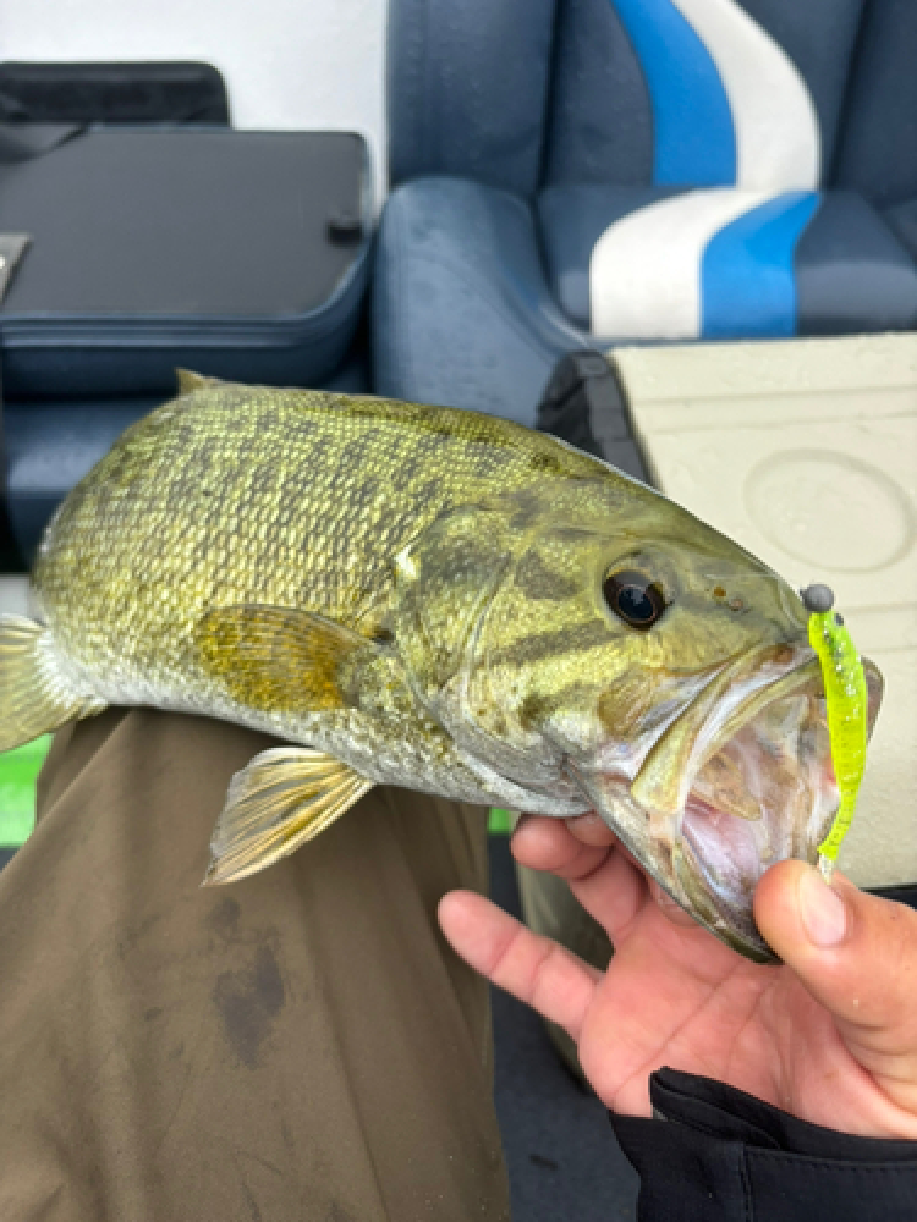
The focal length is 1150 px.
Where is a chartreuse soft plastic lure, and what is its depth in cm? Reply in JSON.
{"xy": [839, 712], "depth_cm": 27.7}
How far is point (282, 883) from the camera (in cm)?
40.1
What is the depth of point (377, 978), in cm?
39.3
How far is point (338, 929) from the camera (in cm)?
39.9
